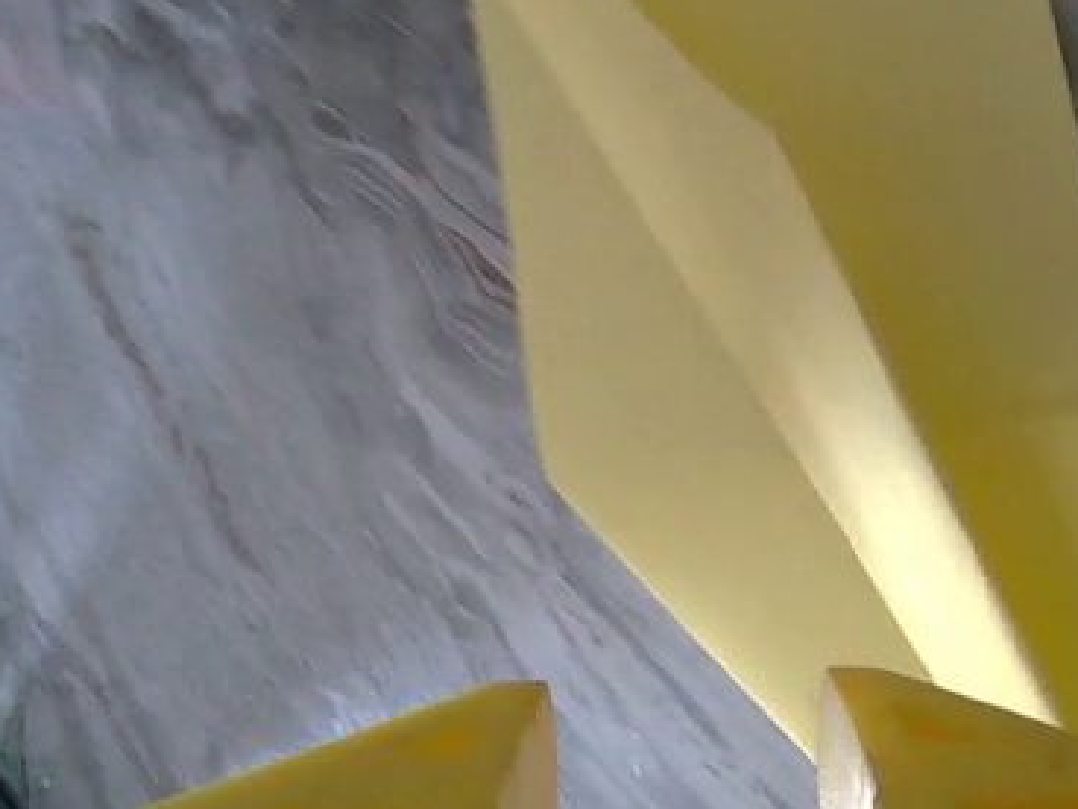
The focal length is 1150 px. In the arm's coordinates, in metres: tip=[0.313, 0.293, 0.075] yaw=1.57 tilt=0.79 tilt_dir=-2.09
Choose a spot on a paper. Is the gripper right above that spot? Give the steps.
Paper: at (821, 183)
Going straight down, the gripper lands at: (1011, 556)
Offset right in the image: about -0.026 m
Offset up in the image: about 0.045 m
Image right, in the arm's axes = (cos(yaw), sin(yaw)) = (cos(1.57), sin(1.57)) = (0.001, 1.000)
Image up, in the arm's axes = (-sin(yaw), cos(yaw)) = (-1.000, 0.001)
Move = offset right * image right + offset up * image up = -0.026 * (0.001, 1.000) + 0.045 * (-1.000, 0.001) = (-0.045, -0.026) m
Goal = tip + move = (0.313, 0.293) + (-0.045, -0.026) = (0.268, 0.267) m
Distance to move = sqrt((-0.045)^2 + (-0.026)^2) = 0.052 m
Lined up (within 0.02 m)? 0.052 >= 0.02, so no
